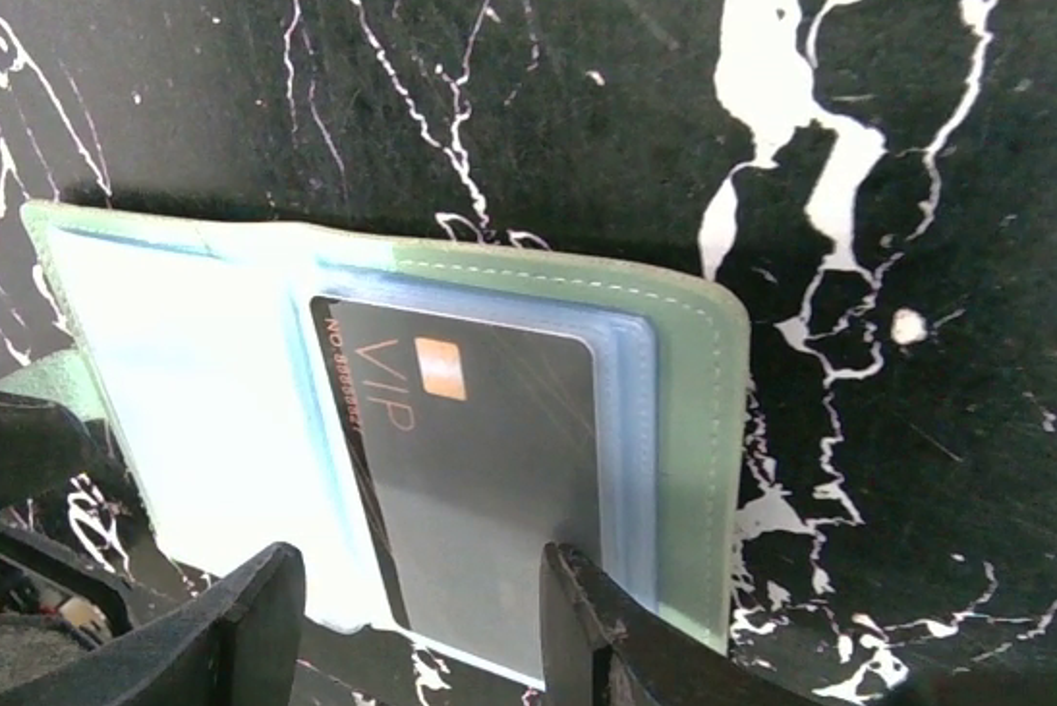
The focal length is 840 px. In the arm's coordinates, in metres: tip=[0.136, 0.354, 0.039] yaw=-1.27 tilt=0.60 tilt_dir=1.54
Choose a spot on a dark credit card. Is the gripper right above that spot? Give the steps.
Dark credit card: at (460, 395)
Spot straight below the gripper: (459, 514)
Gap right in the image ≈ 0.000 m
Gap up in the image ≈ 0.027 m
Image right, in the arm's axes = (cos(yaw), sin(yaw)) = (cos(-1.27), sin(-1.27)) = (0.296, -0.955)
Image up, in the arm's axes = (-sin(yaw), cos(yaw)) = (0.955, 0.296)
Move = gap right × image right + gap up × image up = 0.000 × (0.296, -0.955) + 0.027 × (0.955, 0.296) = (0.026, 0.008) m
Goal = tip + move = (0.136, 0.354) + (0.026, 0.008) = (0.162, 0.362) m
Distance to move = √(0.026² + 0.008²) = 0.027 m
Lined up (within 0.02 m)? 0.027 ≥ 0.02, so no
